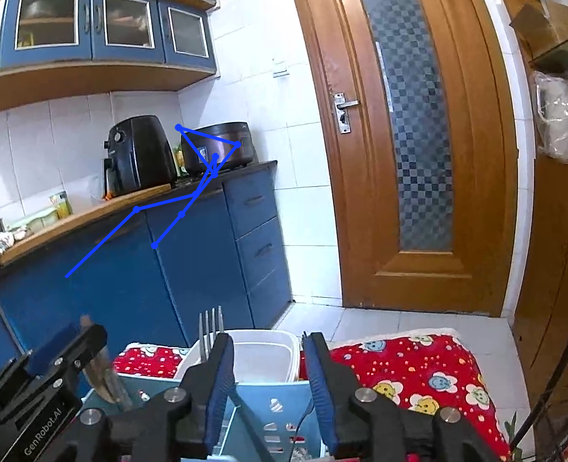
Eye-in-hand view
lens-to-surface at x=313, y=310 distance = 150 centimetres.
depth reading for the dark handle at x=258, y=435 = 18 centimetres.
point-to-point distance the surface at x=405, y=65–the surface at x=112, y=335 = 140 centimetres.
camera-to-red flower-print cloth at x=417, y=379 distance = 29 centimetres.
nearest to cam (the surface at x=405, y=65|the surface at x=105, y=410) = The surface at x=105, y=410.
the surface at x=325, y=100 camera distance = 116 centimetres.
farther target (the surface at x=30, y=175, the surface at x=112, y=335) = The surface at x=30, y=175.
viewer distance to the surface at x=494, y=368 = 82 centimetres.
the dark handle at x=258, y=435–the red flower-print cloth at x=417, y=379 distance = 22 centimetres.
